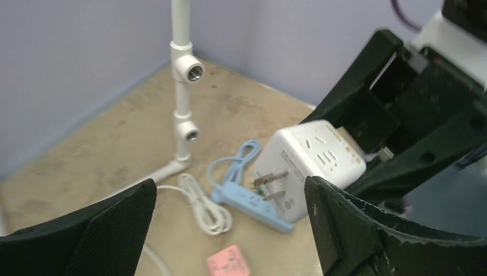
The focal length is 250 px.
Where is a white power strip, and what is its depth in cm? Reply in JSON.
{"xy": [306, 150], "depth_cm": 16.7}
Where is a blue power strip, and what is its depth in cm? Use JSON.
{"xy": [232, 195], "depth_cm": 53.6}
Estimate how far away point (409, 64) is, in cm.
18.5
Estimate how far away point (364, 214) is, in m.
0.09
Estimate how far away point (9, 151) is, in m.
0.55
